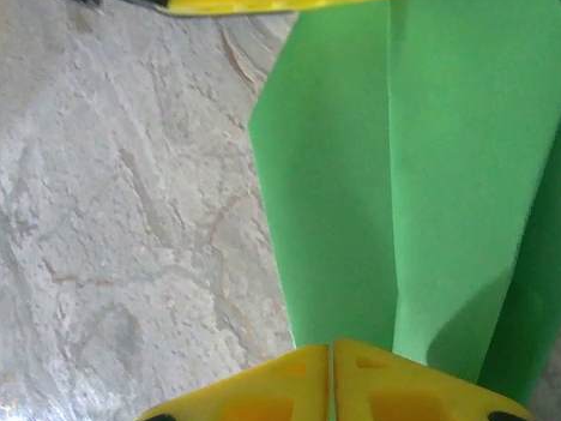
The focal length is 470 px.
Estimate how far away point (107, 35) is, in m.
0.188
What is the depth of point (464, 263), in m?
0.099
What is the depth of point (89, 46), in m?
0.194
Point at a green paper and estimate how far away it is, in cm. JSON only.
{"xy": [486, 61], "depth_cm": 9.9}
